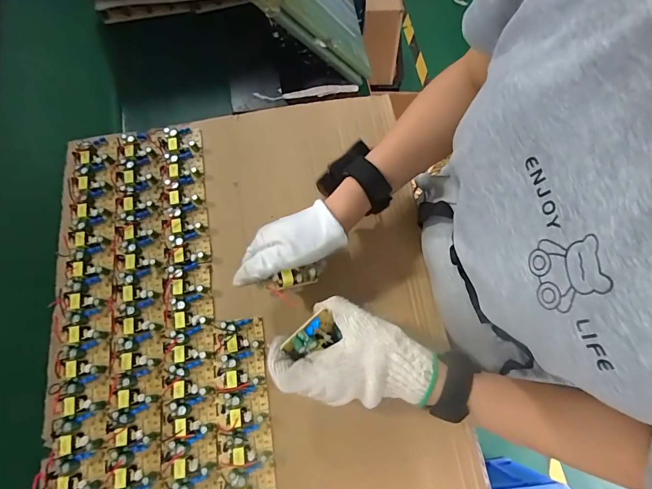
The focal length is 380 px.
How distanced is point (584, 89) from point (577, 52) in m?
0.020

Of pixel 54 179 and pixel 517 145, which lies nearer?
pixel 517 145

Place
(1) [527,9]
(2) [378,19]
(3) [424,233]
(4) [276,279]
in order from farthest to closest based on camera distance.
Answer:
(2) [378,19] → (3) [424,233] → (4) [276,279] → (1) [527,9]

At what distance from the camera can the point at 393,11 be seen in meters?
1.011

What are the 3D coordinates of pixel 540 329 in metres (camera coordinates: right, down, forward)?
(0.136, 0.054, 0.230)

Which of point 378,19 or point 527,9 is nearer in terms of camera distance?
point 527,9

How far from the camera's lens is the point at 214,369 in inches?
15.49

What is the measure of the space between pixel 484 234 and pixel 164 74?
0.656 meters

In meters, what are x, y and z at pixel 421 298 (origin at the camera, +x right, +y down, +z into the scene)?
(0.108, 0.061, 0.415)

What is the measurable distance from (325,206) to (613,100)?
0.232 m

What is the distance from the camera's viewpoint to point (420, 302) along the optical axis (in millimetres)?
414

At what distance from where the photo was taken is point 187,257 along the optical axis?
0.428 meters

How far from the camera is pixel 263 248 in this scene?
349 mm

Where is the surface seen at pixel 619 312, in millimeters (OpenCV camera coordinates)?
(151, 35, 185)

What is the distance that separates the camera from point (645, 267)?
6.83 inches

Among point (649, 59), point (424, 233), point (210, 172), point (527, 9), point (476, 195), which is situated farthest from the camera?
point (210, 172)

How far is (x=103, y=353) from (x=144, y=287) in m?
0.077

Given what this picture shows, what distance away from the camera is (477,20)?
0.910 ft

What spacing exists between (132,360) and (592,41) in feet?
1.463

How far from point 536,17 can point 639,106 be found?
8.6 centimetres

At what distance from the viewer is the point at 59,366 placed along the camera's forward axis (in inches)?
15.53

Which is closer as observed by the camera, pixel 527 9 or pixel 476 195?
pixel 527 9

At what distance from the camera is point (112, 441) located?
1.202 feet
